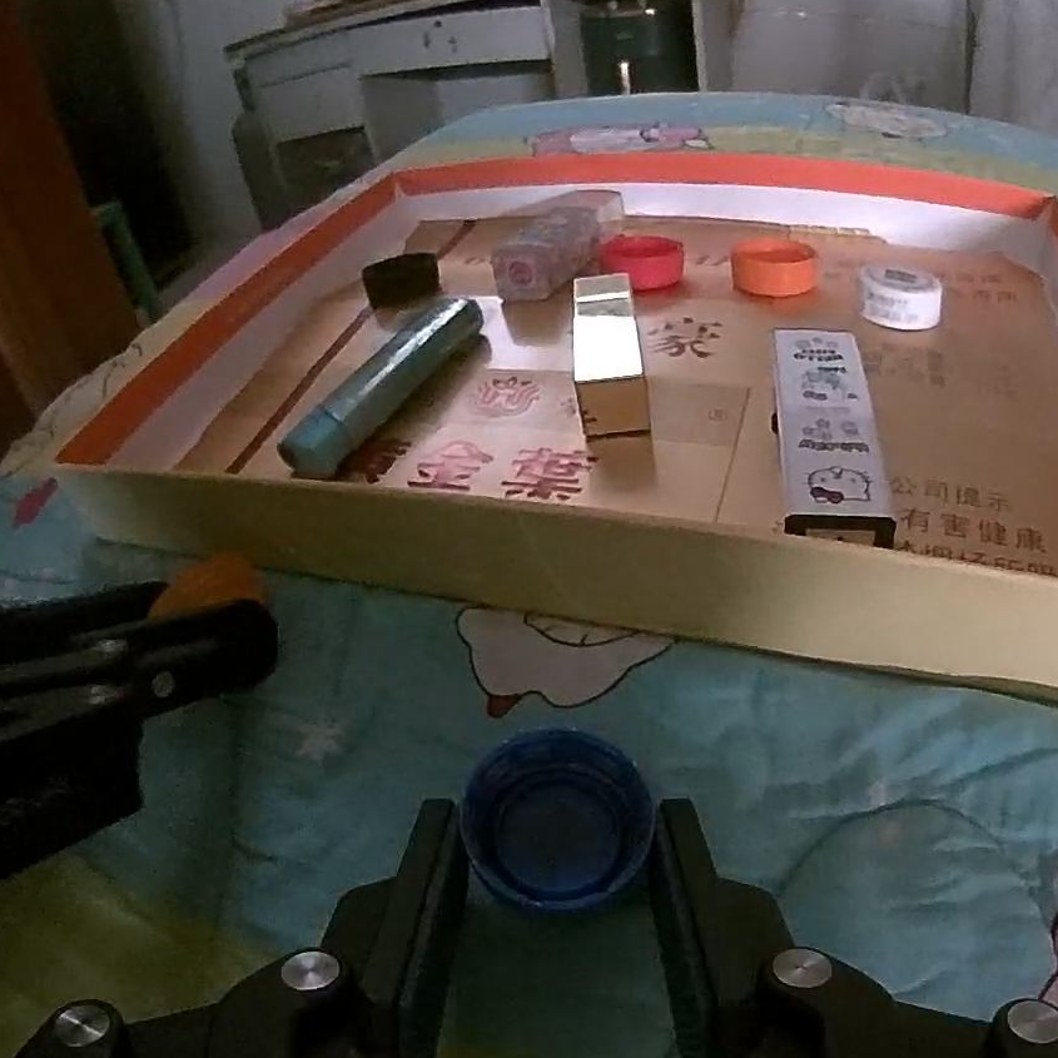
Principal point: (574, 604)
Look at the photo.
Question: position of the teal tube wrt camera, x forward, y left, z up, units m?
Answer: (0.223, 0.043, 0.083)

